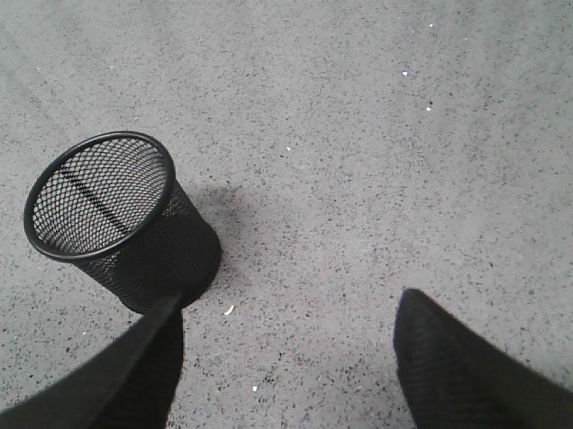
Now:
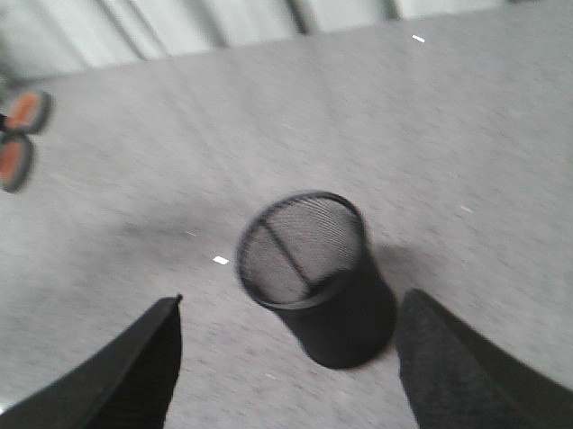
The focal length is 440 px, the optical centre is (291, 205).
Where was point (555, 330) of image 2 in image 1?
[356, 254]
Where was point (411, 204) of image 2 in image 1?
[238, 146]
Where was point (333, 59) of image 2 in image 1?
out of view
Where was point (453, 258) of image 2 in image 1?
[274, 196]
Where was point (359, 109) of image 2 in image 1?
[192, 50]
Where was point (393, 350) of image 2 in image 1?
[213, 289]
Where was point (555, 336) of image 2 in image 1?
[356, 259]
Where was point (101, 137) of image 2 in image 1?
out of view
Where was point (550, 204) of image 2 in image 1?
[359, 141]
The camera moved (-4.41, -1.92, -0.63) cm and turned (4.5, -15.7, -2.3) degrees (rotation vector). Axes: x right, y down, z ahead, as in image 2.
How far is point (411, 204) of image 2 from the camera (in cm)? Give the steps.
Match in image 1: (238, 146)
Lens distortion: small
With the camera's turn undone = (238, 146) rotated by (-4.5, 15.7, 2.3) degrees = (361, 181)
Shift in x = 361 − 411 = -50 px
Pixels from centre = 361 − 291 = 70 px
Depth = (focal length × move right − pixels from centre × move ahead) / shift = (440 × (-4.41) − 70 × (-0.63)) / (-50) = (-1940.4 − (-44.1)) / (-50) = -1896.3 / (-50) = 37.9 cm
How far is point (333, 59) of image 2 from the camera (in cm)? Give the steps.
Match in image 1: out of view, so can't triangulate
Depth by eye ≈ 59.5 cm
